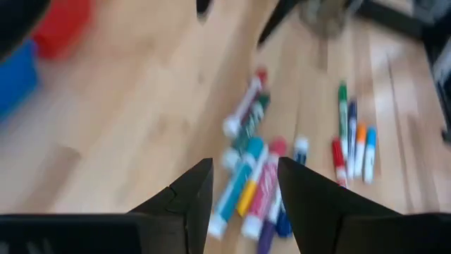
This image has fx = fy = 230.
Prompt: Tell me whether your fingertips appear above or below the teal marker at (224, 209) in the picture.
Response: Above.

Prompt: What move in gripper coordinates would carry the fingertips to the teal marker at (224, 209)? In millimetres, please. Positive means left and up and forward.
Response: (+13, -95, +88)

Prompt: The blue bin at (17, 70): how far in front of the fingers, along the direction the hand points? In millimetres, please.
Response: 128

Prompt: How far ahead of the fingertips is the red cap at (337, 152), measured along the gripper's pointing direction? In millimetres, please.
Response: 178

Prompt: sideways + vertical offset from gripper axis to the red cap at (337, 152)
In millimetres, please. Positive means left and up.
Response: (-136, -77)

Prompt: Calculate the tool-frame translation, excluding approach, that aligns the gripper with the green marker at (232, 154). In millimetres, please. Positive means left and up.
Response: (+4, -58)

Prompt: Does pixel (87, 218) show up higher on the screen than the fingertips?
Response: No.

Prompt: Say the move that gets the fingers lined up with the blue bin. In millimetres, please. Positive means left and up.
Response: (+213, +34)

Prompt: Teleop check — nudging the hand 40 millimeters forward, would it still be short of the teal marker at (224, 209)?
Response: Yes.

